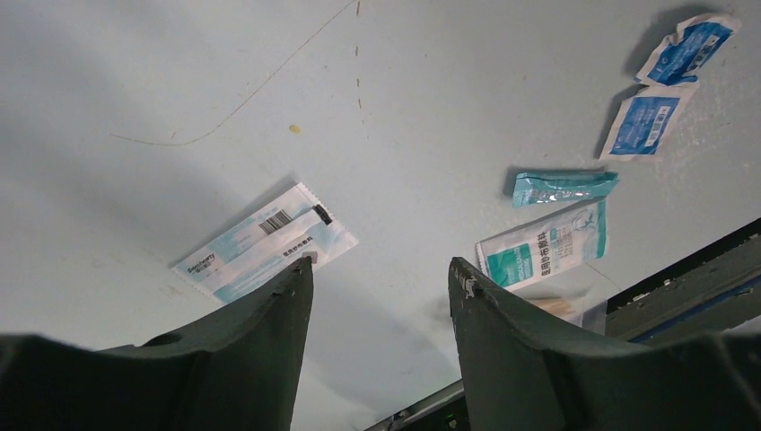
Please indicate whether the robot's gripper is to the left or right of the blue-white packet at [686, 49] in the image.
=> left
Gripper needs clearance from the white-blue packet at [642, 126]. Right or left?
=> left
